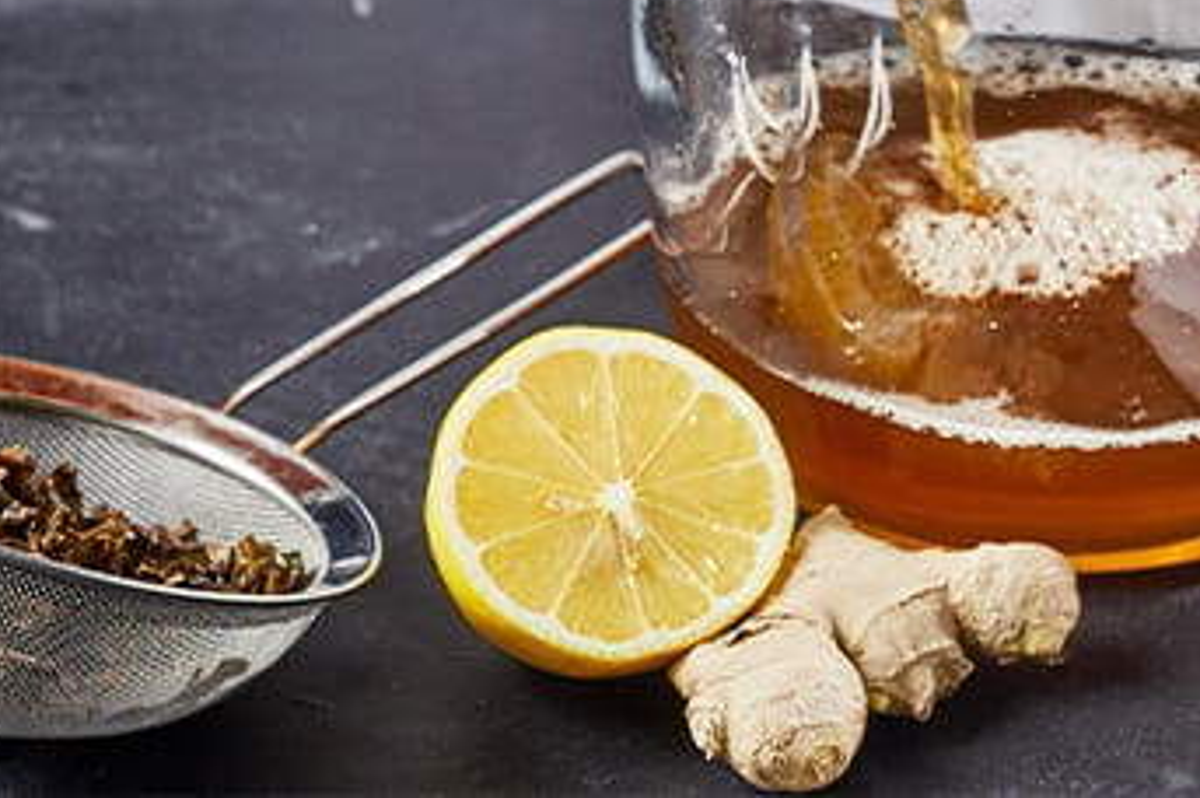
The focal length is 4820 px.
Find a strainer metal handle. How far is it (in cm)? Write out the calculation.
Position in the image: (435, 281)
Edges: (229, 414), (641, 169)
Size in the image = sqrt((641 - 229)**2 + (414 - 169)**2) = 479 px
Real size ~ 9.2 cm
Distance from the camera = focal length * real size / size in the image = 4820 * 9.2 / 479 = 92.6 cm
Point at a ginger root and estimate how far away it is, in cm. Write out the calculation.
Position in the image: (865, 645)
Edges: (687, 722), (1065, 561)
Size in the image = sqrt((1065 - 687)**2 + (722 - 561)**2) = 411 px
Real size ~ 6.9 cm
Distance from the camera = focal length * real size / size in the image = 4820 * 6.9 / 411 = 80.9 cm
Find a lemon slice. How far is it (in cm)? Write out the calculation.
Position in the image: (606, 502)
Edges: (428, 509), (792, 491)
Size in the image = sqrt((792 - 428)**2 + (509 - 491)**2) = 364 px
Real size ~ 6.3 cm
Distance from the camera = focal length * real size / size in the image = 4820 * 6.3 / 364 = 83.4 cm
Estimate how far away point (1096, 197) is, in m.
0.859
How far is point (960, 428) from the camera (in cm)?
82.8
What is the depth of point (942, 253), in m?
0.849
